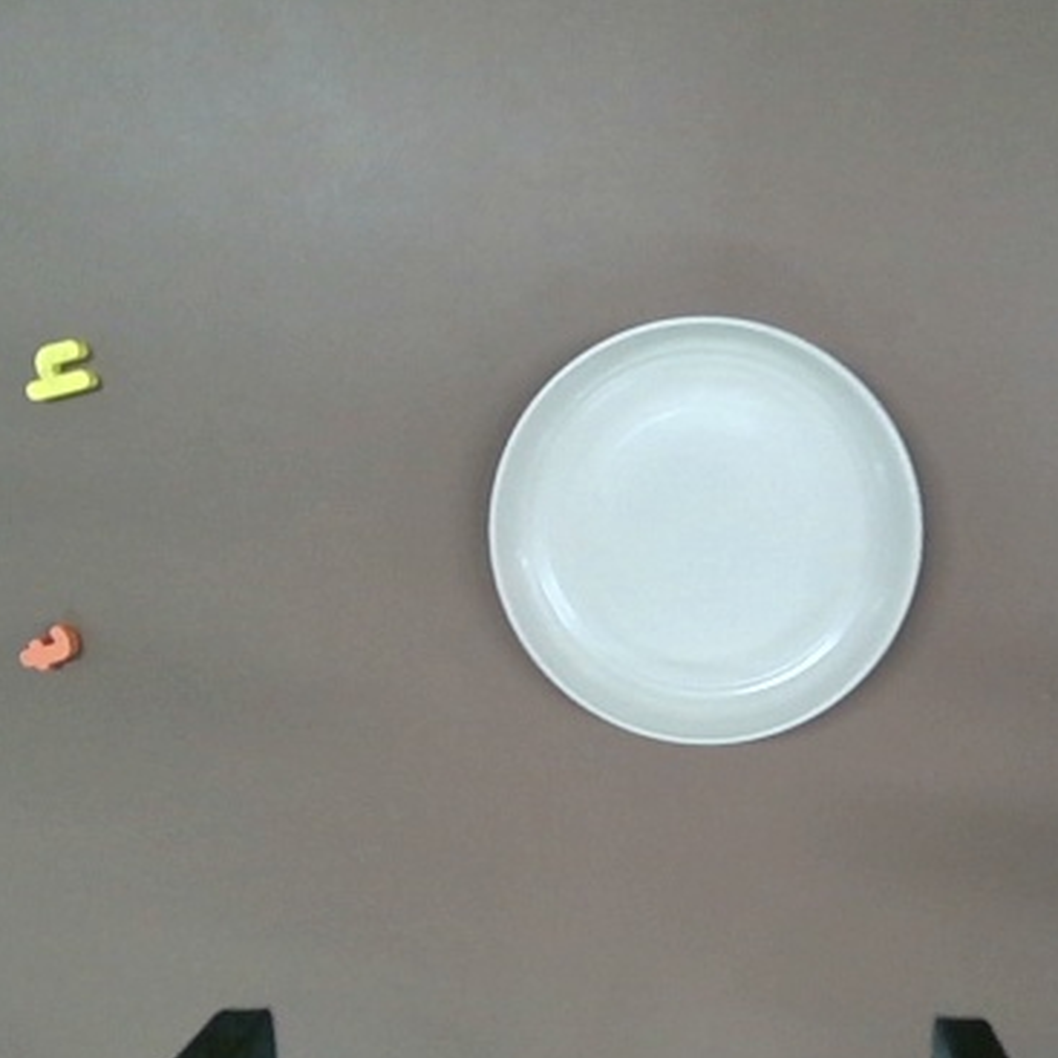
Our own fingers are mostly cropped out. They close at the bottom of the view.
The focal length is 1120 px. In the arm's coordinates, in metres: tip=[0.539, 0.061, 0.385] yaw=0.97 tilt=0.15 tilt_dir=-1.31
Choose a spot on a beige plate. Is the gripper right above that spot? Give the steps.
Beige plate: at (707, 531)
Where the gripper would land: (734, 578)
Error right in the image ≈ -0.013 m
Error up in the image ≈ 0.023 m
Image right, in the arm's axes = (cos(yaw), sin(yaw)) = (cos(0.97), sin(0.97)) = (0.565, 0.825)
Image up, in the arm's axes = (-sin(yaw), cos(yaw)) = (-0.825, 0.565)
Move = error right × image right + error up × image up = -0.013 × (0.565, 0.825) + 0.023 × (-0.825, 0.565) = (-0.026, 0.002) m
Goal = tip + move = (0.539, 0.061) + (-0.026, 0.002) = (0.513, 0.063) m
Distance to move = √((-0.026)² + 0.002²) = 0.026 m
Lined up (within 0.02 m)? 0.026 ≥ 0.02, so no
